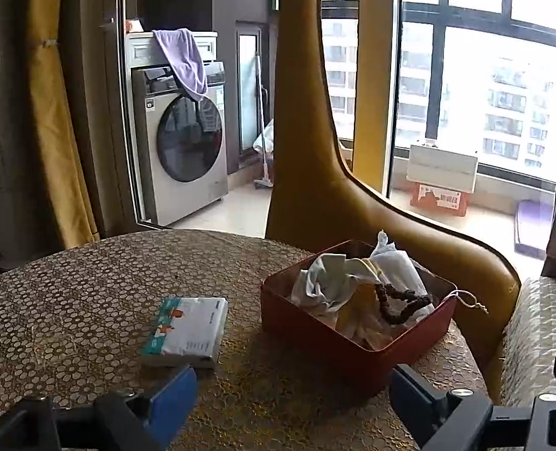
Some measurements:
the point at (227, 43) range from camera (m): 2.207
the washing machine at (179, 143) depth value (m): 1.959
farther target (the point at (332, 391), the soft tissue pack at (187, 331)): soft tissue pack at (187, 331)
